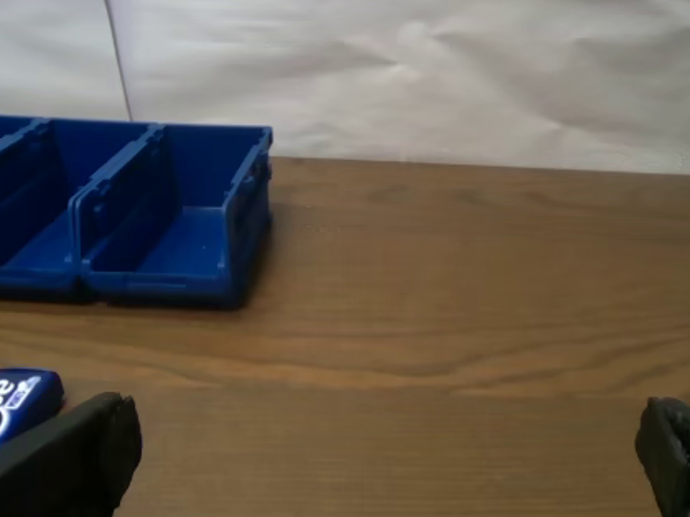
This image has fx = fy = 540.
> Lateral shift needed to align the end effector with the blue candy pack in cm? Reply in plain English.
Maybe 19.2 centimeters left.
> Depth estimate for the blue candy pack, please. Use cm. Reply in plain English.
The camera is 25.7 centimeters from the blue candy pack.
